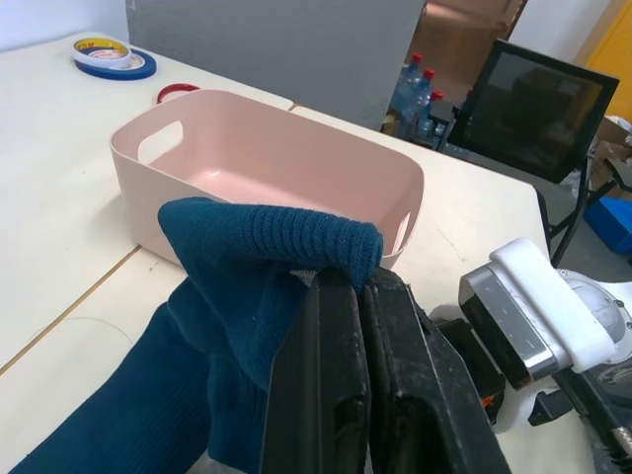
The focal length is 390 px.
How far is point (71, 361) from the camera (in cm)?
25.4
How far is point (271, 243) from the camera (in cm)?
9.3
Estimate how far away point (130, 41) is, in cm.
76.6
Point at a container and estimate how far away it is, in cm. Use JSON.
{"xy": [244, 150], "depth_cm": 42.9}
